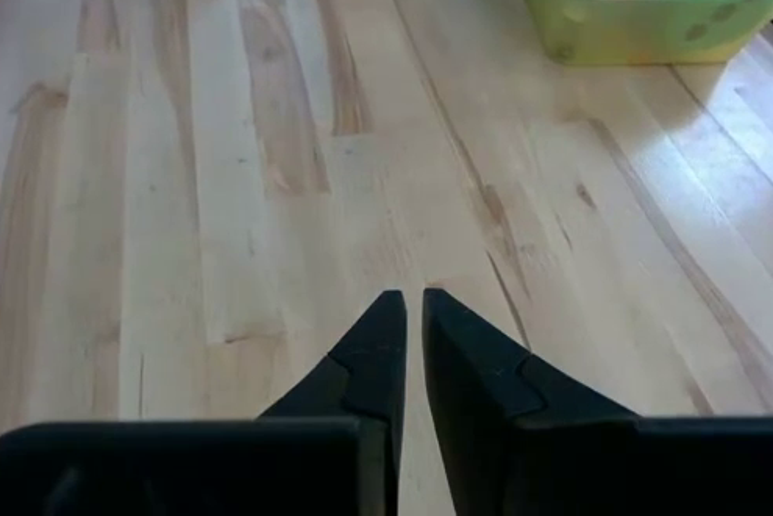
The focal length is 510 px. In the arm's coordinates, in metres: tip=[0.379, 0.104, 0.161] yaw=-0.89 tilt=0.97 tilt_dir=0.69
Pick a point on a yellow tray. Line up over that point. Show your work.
Yellow tray: at (597, 30)
Spot straight below the gripper: (398, 470)
Error right in the image ~ 0.161 m
Error up in the image ~ 0.306 m
Image right, in the arm's axes = (cos(yaw), sin(yaw)) = (cos(-0.89), sin(-0.89)) = (0.629, -0.777)
Image up, in the arm's axes = (-sin(yaw), cos(yaw)) = (0.777, 0.629)
Move = error right * image right + error up * image up = 0.161 * (0.629, -0.777) + 0.306 * (0.777, 0.629) = (0.339, 0.067) m
Goal = tip + move = (0.379, 0.104) + (0.339, 0.067) = (0.718, 0.171) m
Distance to move = sqrt(0.339**2 + 0.067**2) = 0.346 m
Lined up to begin with (within 0.02 m)? 0.346 >= 0.02, so no
